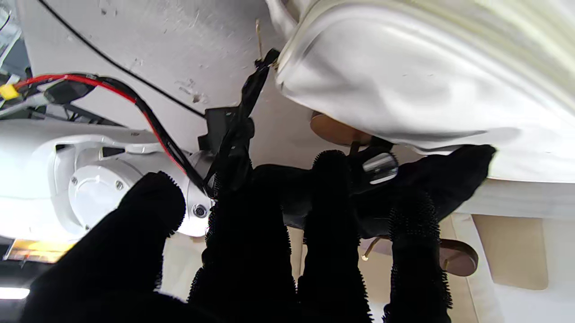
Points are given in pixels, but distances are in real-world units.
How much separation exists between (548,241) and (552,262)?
31 millimetres

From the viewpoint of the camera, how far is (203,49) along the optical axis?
327mm

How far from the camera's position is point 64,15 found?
1.028 ft

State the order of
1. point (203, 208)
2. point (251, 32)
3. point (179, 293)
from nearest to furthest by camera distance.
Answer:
point (203, 208) < point (251, 32) < point (179, 293)

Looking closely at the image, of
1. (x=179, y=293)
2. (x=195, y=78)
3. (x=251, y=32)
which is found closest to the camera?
(x=251, y=32)

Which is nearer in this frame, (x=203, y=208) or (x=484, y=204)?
(x=203, y=208)

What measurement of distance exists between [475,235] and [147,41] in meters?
0.626

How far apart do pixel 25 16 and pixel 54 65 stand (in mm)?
125

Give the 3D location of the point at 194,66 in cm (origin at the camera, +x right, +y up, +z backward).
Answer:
(-13.1, 15.7, -36.8)

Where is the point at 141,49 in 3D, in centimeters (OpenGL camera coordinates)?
(-20.1, 17.5, -35.1)

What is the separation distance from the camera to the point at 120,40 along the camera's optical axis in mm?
341

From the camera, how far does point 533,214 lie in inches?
15.81

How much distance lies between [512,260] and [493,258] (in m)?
0.026

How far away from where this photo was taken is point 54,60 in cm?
41.8

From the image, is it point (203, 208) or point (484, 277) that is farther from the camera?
point (484, 277)

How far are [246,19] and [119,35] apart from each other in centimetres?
19.7

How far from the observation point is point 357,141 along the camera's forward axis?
0.450m

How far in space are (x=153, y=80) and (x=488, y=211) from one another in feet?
2.104

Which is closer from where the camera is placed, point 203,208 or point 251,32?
point 203,208

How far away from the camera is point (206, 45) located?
0.318 meters

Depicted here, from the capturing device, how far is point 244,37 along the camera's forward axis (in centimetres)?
29.0

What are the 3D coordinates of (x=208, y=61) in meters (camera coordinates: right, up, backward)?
(-0.104, 0.157, -0.350)

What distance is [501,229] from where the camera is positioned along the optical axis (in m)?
0.422
